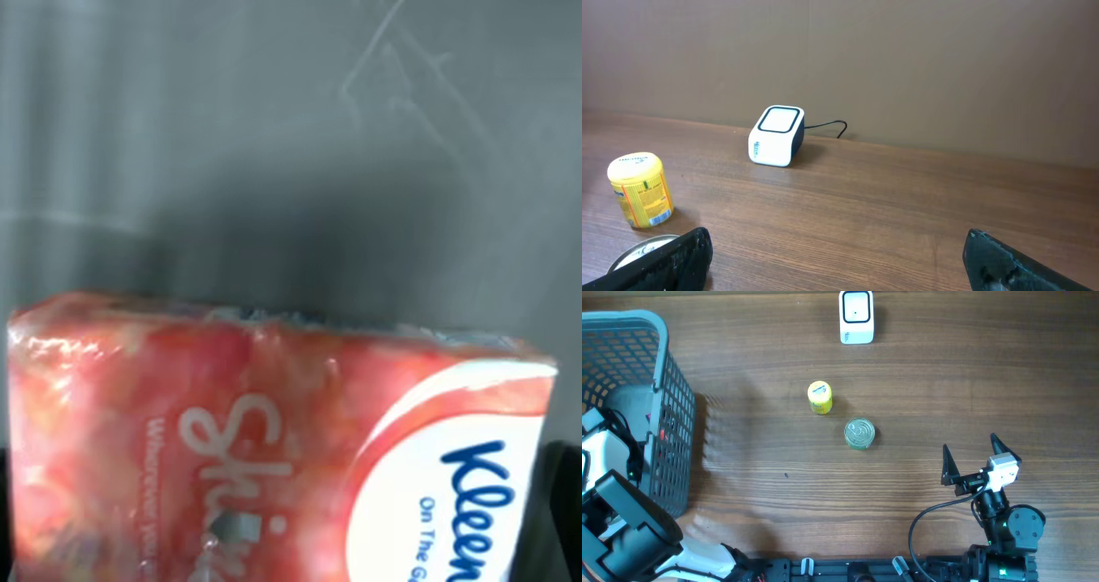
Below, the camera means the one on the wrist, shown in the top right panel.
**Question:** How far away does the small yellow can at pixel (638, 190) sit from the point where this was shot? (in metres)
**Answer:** 0.329 metres

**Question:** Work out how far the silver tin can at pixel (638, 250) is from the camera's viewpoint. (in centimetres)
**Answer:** 28.1 centimetres

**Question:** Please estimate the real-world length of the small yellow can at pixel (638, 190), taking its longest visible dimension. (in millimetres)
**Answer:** 102 millimetres

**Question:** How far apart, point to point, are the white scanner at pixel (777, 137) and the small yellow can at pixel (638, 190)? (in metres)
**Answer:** 0.234 metres

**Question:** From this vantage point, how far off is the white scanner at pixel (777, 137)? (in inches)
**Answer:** 19.9 inches

